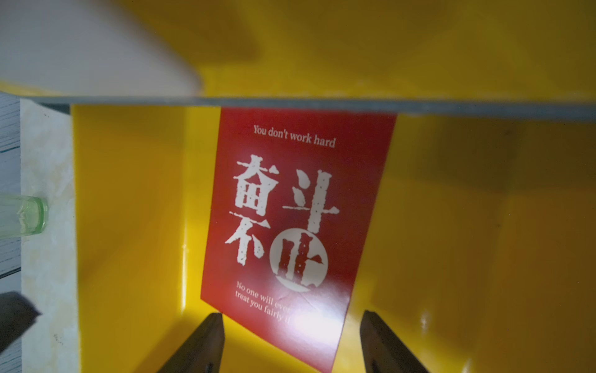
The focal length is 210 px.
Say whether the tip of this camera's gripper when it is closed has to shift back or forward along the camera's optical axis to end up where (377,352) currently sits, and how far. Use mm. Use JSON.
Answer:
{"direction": "back", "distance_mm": 19}

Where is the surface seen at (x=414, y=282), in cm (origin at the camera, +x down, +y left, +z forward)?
(3.6, -5.5, 9.5)

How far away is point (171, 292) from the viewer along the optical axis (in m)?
0.138

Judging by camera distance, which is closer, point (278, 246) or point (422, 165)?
point (422, 165)

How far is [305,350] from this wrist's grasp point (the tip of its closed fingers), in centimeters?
3.4

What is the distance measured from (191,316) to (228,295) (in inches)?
1.50

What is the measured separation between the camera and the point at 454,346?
9.2 cm

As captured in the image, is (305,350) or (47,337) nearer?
(305,350)

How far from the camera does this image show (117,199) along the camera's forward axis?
10.4cm

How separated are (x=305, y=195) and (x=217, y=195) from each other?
55 mm

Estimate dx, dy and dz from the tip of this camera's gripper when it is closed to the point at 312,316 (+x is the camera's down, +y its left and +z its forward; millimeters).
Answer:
(8, -9, 16)

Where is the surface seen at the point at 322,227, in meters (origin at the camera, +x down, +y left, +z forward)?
(0.014, -0.014, 0.105)

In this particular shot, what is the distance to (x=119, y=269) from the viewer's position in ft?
0.362

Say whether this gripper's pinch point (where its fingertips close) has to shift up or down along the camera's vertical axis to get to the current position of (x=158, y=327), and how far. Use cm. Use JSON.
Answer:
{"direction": "down", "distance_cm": 2.7}

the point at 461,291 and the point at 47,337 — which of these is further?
the point at 47,337

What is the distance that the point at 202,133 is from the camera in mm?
125

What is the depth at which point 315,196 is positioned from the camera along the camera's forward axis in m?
0.104

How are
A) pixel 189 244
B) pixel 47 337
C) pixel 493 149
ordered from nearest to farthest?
pixel 493 149
pixel 189 244
pixel 47 337

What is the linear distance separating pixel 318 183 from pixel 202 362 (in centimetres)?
7.9

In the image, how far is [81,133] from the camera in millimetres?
87

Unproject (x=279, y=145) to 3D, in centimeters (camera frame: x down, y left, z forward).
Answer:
(-2.4, 0.8, 10.8)

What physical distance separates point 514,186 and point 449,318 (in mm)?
57

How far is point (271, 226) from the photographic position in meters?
0.114

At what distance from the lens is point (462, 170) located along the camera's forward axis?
85mm

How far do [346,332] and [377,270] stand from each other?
0.035m

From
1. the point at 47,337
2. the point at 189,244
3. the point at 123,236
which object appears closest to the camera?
the point at 123,236
